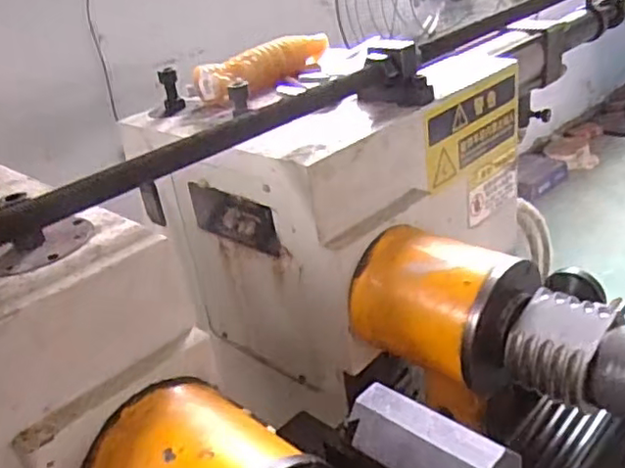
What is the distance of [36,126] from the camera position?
1.697 metres

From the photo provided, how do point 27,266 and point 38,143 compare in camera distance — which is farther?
point 38,143

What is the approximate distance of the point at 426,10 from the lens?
2.116m

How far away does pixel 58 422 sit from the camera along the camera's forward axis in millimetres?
425

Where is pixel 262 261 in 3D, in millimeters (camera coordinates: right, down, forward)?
(-56, 31, 692)

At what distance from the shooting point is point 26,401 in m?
0.425

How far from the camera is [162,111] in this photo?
31.58 inches

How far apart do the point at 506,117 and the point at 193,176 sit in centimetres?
39.8

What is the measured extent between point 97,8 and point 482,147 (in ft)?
4.397

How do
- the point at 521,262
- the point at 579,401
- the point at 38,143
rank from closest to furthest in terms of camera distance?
the point at 579,401 → the point at 521,262 → the point at 38,143

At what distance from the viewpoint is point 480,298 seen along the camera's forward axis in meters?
0.530

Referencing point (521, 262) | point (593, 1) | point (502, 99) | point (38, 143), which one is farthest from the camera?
point (38, 143)

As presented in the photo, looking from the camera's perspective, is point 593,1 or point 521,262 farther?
point 593,1

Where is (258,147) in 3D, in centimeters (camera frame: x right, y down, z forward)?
(-5.4, -8.6, 62.0)

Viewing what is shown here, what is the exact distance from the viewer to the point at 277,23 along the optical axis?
2042 mm

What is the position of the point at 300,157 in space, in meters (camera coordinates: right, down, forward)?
(-0.011, -0.071, 0.582)

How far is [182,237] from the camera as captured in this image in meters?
0.778

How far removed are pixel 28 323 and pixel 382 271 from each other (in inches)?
12.07

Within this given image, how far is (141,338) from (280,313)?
23.6 cm

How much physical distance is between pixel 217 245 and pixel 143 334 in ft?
0.830

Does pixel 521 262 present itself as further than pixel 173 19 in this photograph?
No

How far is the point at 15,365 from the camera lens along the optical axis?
41.1 centimetres

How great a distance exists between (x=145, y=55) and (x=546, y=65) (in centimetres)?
115.6
